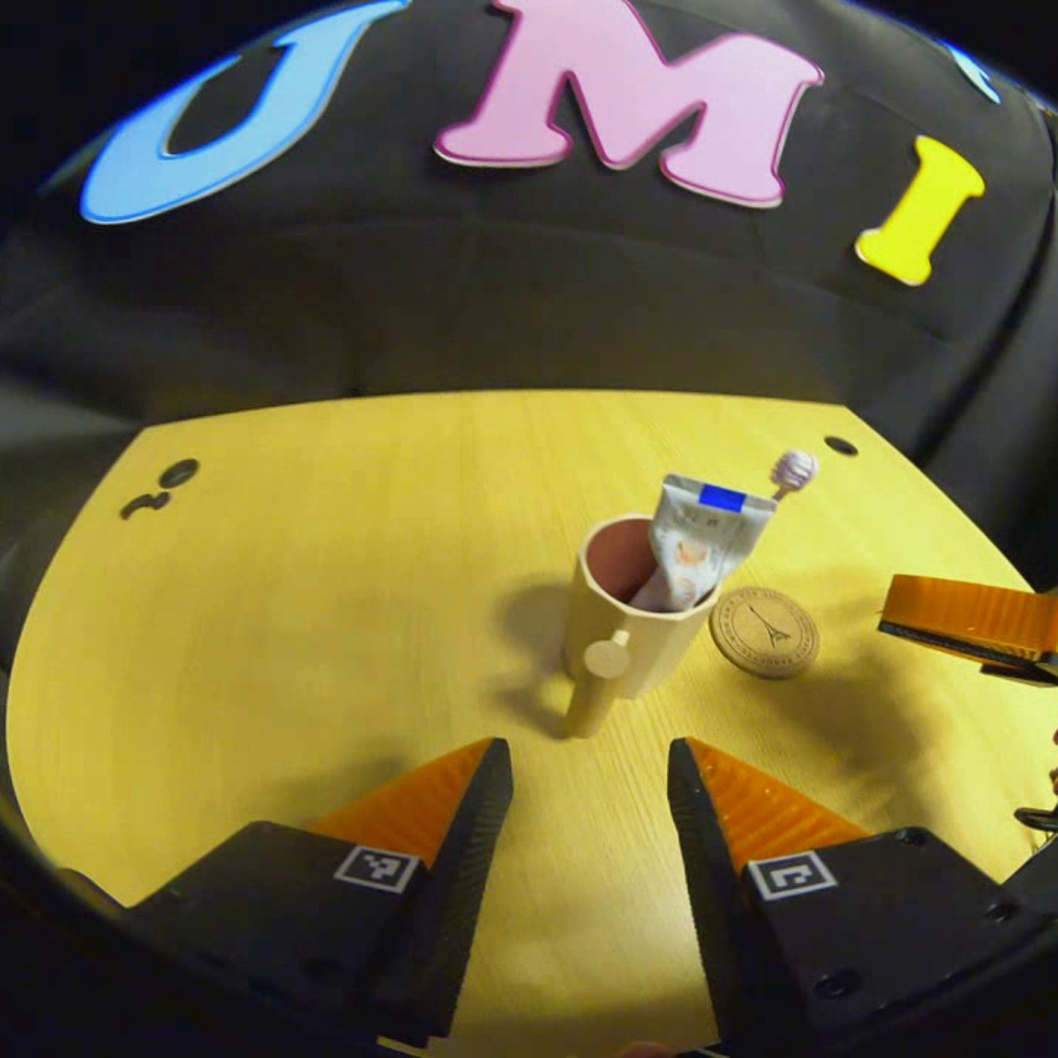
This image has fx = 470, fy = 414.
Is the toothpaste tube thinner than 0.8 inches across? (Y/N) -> N.
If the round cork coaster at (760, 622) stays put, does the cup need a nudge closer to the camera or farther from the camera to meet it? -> Farther.
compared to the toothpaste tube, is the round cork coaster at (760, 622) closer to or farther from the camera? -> Farther.
